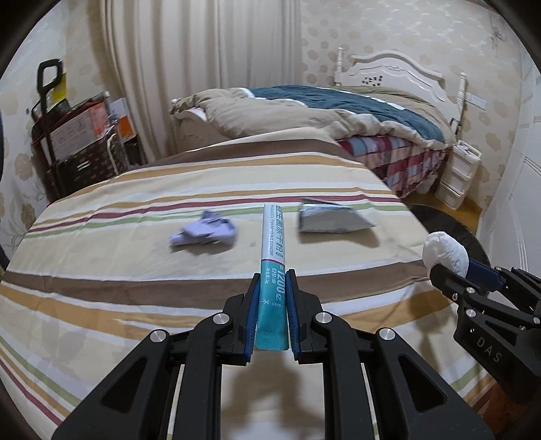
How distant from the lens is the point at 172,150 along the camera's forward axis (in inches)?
67.11

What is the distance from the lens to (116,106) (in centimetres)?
101.1

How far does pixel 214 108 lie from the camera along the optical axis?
664 millimetres

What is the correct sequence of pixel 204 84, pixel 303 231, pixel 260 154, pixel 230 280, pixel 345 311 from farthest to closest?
pixel 204 84 > pixel 260 154 > pixel 303 231 > pixel 230 280 > pixel 345 311

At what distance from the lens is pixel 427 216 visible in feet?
1.263

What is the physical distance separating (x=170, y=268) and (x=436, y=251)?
23.3 cm

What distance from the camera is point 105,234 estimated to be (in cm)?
21.7

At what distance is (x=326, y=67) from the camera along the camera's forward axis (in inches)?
77.78

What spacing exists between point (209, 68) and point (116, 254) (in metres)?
1.956

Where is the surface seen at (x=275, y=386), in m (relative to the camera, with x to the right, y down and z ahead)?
(0.003, 0.107, 0.109)

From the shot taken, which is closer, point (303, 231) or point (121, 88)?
point (303, 231)

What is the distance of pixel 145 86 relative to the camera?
3.919 ft

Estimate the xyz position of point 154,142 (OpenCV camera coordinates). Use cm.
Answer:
(-106.7, -76.7, 154.8)

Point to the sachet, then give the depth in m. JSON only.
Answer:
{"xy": [273, 261], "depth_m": 0.116}

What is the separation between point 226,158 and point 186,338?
330 mm

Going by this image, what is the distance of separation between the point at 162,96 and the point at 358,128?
1690 mm

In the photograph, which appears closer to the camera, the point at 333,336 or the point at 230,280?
the point at 333,336

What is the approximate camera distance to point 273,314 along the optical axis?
9.6 centimetres
